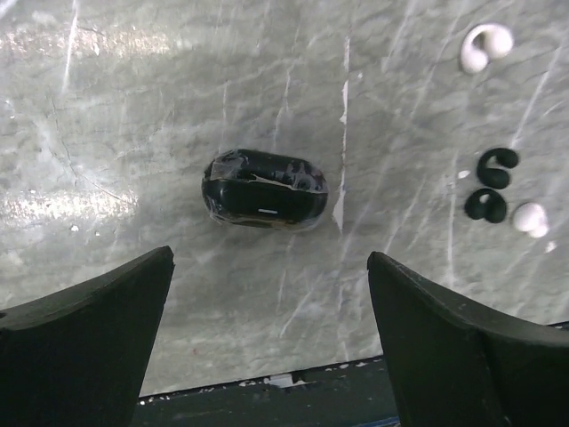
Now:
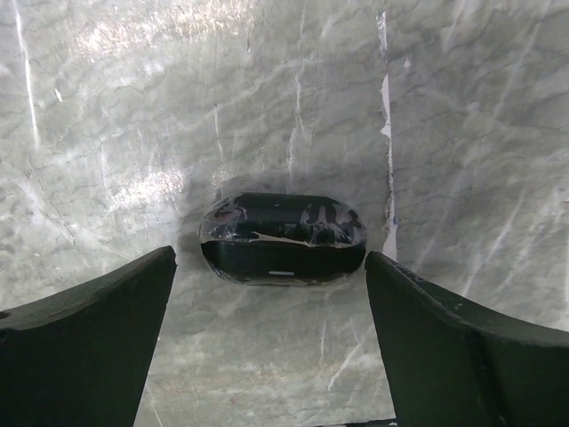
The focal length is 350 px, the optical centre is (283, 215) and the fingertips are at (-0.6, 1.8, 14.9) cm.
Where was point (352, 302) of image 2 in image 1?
[308, 254]
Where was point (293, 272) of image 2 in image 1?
[277, 211]
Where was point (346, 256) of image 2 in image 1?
[315, 202]
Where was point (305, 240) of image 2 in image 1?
[290, 184]
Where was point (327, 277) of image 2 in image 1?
[300, 218]
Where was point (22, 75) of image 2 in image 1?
[68, 27]
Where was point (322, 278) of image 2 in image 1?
[296, 219]
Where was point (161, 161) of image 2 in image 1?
[174, 118]
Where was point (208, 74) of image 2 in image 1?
[225, 57]
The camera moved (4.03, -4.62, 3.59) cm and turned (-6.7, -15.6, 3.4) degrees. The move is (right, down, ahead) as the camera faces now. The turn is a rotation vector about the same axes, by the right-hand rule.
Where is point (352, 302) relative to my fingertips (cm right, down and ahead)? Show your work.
In image 1: (308, 254)
Lens distortion: small
Without the rotation = (308, 254) rotated by (6.7, 15.6, -3.4) degrees = (409, 209)
Shift in y = 209 − 302 = -93 px
Pixels from centre = 209 − 215 = -6 px
Depth = (focal length × move down − pixels from centre × move ahead) ÷ shift = (350 × (-4.62) − (-6) × 3.59) ÷ (-93) = (-1617 − (-21.54)) ÷ (-93) = -1595.46 ÷ (-93) = 17.2 cm
Right of the camera = (x − centre x) × depth ÷ focal length = (352 − 283) × 17.2 ÷ 350 = 3.4 cm
Down from the camera = (y − centre y) × depth ÷ focal length = (302 − 215) × 17.2 ÷ 350 = 4.3 cm
Offset = (right, down, depth) − fingertips = (3.4, 4.3, 17.2) − (-0.6, 1.8, 14.9) = (4.0, 2.5, 2.3) cm
If I closed now, would that point be between the fingertips? no
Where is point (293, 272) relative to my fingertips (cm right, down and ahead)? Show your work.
In image 1: (277, 211)
Lens distortion: small
Without the rotation = (277, 211) rotated by (6.7, 15.6, -3.4) degrees = (373, 166)
Shift in y = 166 − 272 = -106 px
Pixels from centre = 166 − 215 = -49 px
Depth = (focal length × move down − pixels from centre × move ahead) ÷ shift = (350 × (-4.62) − (-49) × 3.59) ÷ (-106) = (-1617 − (-175.91)) ÷ (-106) = -1441.09 ÷ (-106) = 13.6 cm
Right of the camera = (x − centre x) × depth ÷ focal length = (293 − 283) × 13.6 ÷ 350 = 0.4 cm
Down from the camera = (y − centre y) × depth ÷ focal length = (272 − 215) × 13.6 ÷ 350 = 2.2 cm
Offset = (right, down, depth) − fingertips = (0.4, 2.2, 13.6) − (-0.6, 1.8, 14.9) = (1.0, 0.4, -1.3) cm
If I closed now, would that point be between the fingertips? yes
